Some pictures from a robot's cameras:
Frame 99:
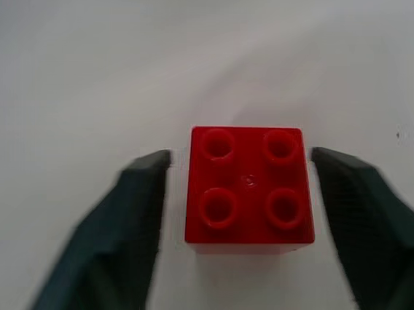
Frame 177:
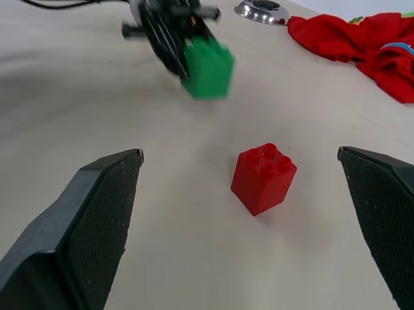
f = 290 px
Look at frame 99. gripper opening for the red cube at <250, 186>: 3.6 centimetres
